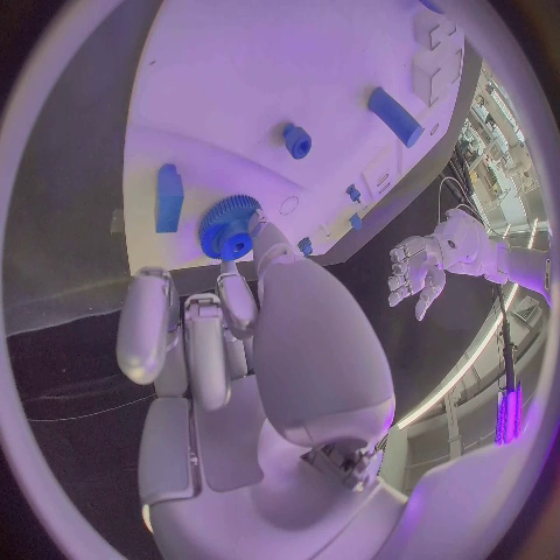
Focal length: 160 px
From where the picture was taken, the gear at [228, 229] is about 4.6 in away.
The picture puts point [198, 214] at a depth of 4.2 in.
Checking point [386, 140] against point [141, 203], the one with less depth is point [141, 203].
Point [315, 196] lies at roughly 6.6 in from the camera.
Seen from the camera, point [368, 312] lies at a depth of 34.5 in.
Of point [271, 158] and point [362, 232], nearest the camera position is point [271, 158].
The gear at [228, 229] and point [141, 203] are 2.5 in apart.
Between point [315, 196] and point [362, 232], the distance is 13.8 in.
